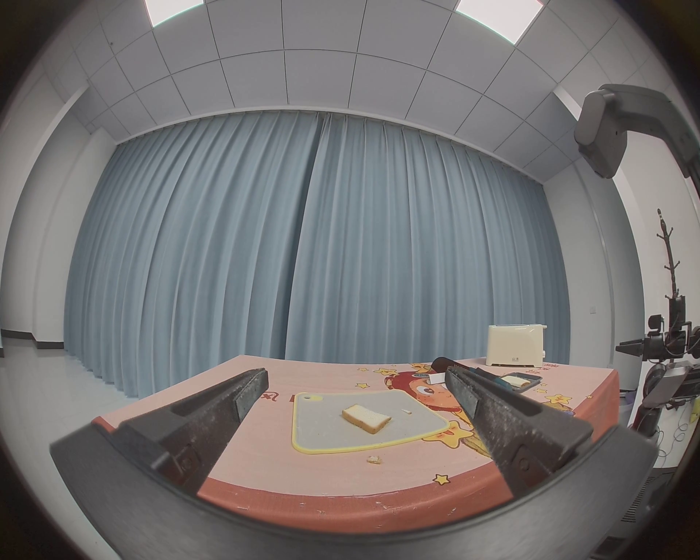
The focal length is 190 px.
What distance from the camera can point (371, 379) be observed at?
516mm

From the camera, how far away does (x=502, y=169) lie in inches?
67.70

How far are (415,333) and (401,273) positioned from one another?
420 millimetres

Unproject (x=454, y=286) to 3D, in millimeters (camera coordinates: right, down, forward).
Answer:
(795, 45, 1340)

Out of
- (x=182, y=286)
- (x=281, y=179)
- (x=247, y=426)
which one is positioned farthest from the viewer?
(x=281, y=179)

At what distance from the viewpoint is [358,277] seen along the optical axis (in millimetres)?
1236

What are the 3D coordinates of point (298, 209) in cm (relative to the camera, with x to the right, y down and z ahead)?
(-36.9, -51.0, 130.1)

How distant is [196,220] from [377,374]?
1.59 meters

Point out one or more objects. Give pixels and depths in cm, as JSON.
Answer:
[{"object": "grey cutting board", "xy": [322, 433], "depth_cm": 23.4}, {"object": "cream toaster", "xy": [517, 345], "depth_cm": 54.1}]

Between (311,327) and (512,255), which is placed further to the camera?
(512,255)

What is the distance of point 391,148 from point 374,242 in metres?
1.02

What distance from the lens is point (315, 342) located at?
114.2cm

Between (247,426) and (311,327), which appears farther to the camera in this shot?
(311,327)

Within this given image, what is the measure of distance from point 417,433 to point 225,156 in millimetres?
2112

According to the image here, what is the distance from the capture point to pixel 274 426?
0.788ft

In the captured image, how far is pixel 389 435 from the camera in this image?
9.17 inches

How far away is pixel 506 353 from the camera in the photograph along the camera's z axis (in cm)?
56.4

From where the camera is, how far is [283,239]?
47.89 inches
